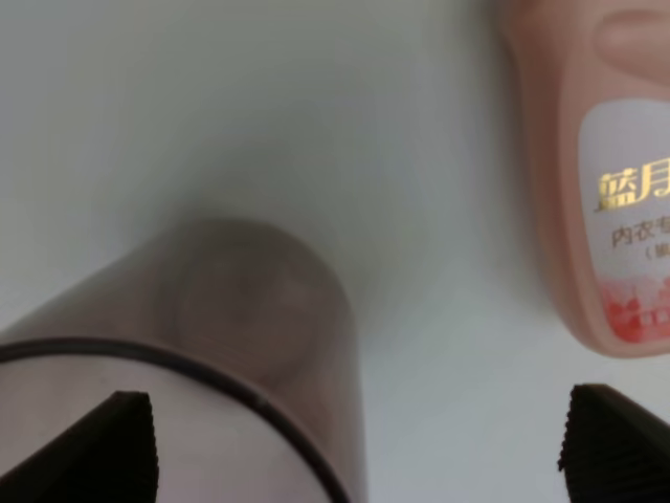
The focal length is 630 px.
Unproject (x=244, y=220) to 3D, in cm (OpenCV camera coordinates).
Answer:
(-2.3, -0.7, 16.7)

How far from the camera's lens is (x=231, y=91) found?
0.525 ft

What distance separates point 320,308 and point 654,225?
83 millimetres

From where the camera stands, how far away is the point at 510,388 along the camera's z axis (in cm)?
17.3

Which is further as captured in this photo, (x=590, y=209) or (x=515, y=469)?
(x=515, y=469)

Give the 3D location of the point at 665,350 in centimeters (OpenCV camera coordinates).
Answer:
(7.9, 2.5, 15.3)

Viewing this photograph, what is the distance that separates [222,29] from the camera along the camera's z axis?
0.16 meters

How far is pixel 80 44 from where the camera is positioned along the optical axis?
15.8cm

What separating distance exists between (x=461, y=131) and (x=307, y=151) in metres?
0.04

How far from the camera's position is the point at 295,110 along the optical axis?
6.32 inches

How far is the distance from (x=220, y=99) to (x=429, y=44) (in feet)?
0.18

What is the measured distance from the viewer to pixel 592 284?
151 mm

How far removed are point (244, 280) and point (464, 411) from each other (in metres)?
0.07

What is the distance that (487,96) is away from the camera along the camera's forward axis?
159 millimetres

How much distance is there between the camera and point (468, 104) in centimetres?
16.0

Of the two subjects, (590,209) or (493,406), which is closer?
(590,209)

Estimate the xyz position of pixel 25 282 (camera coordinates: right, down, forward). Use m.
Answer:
(-0.081, 0.009, 0.169)

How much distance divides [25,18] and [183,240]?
2.59 inches

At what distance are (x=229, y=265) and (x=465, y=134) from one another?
0.07 meters

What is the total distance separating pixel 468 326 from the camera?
17.0 centimetres
